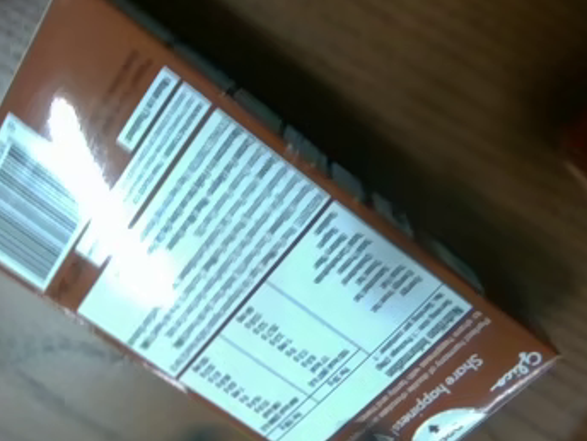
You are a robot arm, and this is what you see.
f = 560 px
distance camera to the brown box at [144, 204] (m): 0.135
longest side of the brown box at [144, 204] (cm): 14.6
